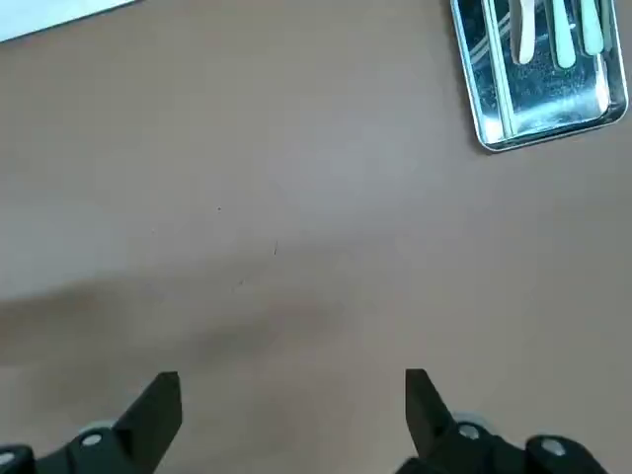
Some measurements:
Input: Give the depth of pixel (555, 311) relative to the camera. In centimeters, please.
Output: 53.7 centimeters
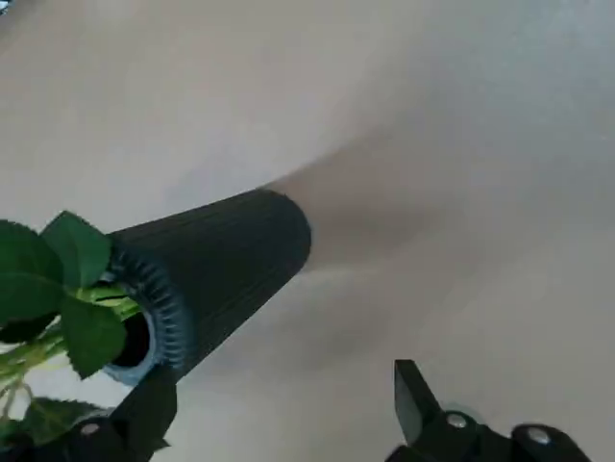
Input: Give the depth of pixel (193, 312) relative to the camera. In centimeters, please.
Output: 18.3 centimeters
